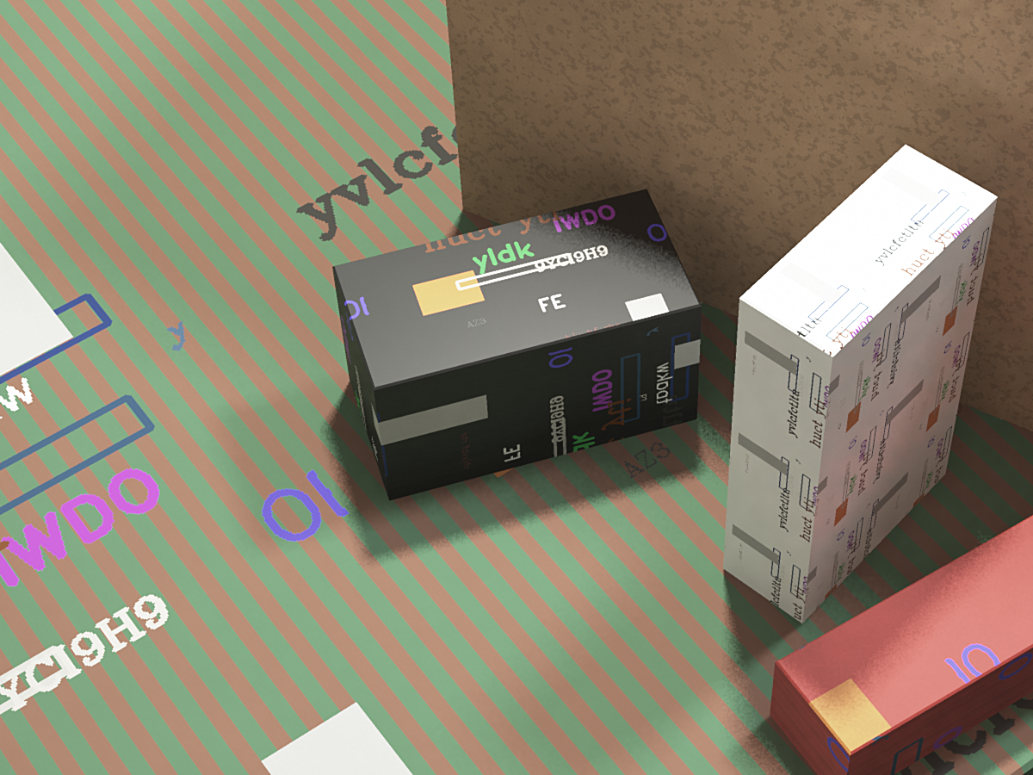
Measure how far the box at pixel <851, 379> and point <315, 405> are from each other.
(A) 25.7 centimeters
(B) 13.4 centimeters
A

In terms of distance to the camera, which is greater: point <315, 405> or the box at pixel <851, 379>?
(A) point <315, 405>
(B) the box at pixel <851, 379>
A

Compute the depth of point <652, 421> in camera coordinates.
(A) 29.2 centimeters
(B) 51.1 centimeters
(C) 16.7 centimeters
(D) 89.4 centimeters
D

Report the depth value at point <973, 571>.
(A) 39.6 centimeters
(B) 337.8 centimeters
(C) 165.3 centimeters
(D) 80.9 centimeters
D

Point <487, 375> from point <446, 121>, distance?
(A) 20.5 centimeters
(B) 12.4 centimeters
A

